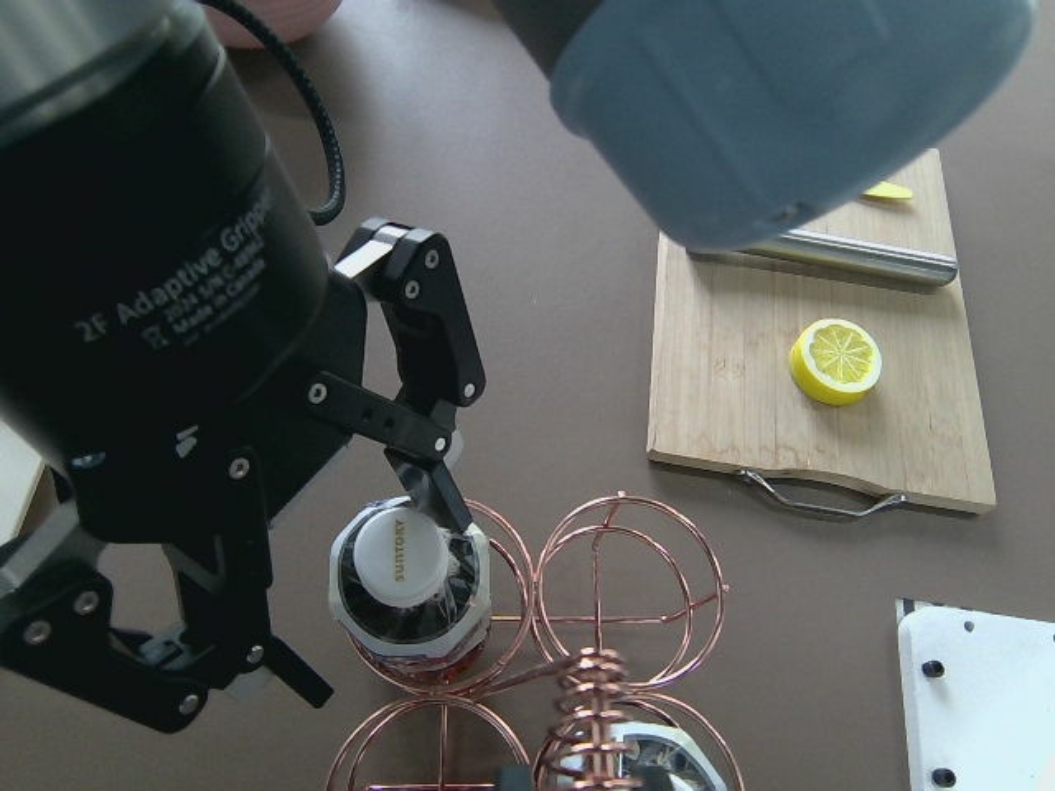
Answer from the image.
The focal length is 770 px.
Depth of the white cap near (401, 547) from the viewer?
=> Approx. 0.305 metres.
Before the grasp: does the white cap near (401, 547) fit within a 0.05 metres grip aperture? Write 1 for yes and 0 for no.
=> 1
